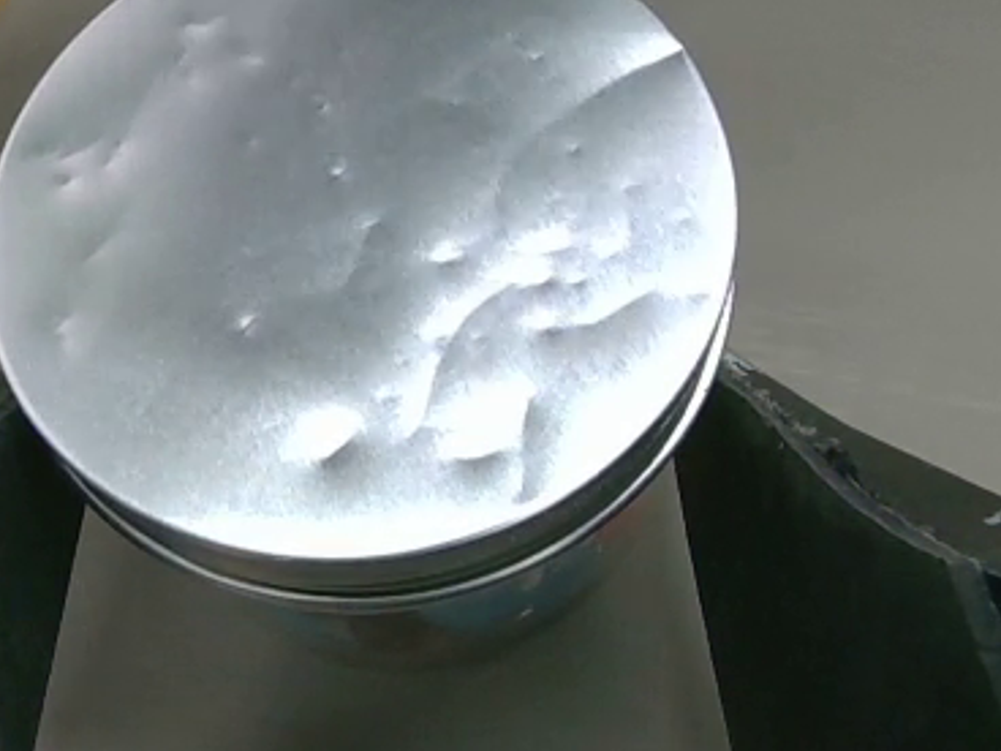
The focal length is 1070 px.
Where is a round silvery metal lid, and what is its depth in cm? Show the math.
Location: (363, 216)
Endpoints: (48, 440), (681, 52)
Apparent span = √((681 − 48)² + (440 − 52)²) = 742 px
Real span ≈ 7.8 cm
Distance from the camera = focal length × real span / apparent span = 1070 × 7.8 / 742 = 11.2 cm
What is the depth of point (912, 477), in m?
0.094
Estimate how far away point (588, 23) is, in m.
0.120
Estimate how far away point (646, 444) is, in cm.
10.0
